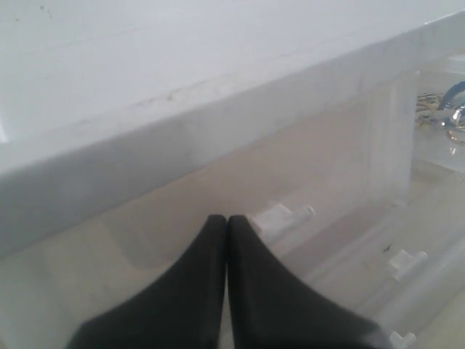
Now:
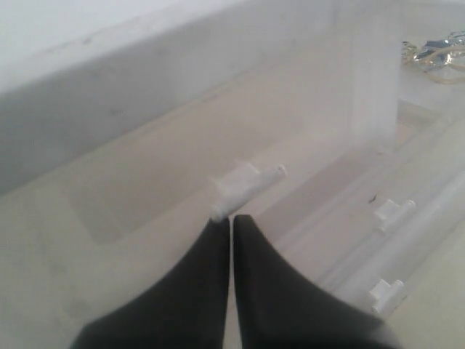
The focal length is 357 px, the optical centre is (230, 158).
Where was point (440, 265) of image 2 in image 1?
[454, 320]
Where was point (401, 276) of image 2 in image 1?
[415, 330]
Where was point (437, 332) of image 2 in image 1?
out of view
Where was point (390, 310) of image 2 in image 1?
out of view
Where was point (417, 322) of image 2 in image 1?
out of view
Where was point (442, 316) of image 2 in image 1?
out of view
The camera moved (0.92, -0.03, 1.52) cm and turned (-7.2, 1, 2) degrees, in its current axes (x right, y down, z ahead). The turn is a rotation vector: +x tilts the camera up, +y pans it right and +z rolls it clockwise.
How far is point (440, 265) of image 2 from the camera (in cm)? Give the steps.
Match in image 1: (454, 320)
Lens distortion: small
Corrected for the turn = (454, 320) rotated by (7.2, -1, -2) degrees = (440, 260)
Shift in y = 260 − 265 = -5 px, too small to triangulate
Depth ≈ 29.3 cm
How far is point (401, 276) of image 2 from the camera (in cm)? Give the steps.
Match in image 1: (415, 330)
Lens distortion: small
Corrected for the turn = (415, 330) rotated by (7.2, -1, -2) degrees = (403, 270)
Shift in y = 270 − 276 = -6 px, too small to triangulate
Depth ≈ 28.4 cm
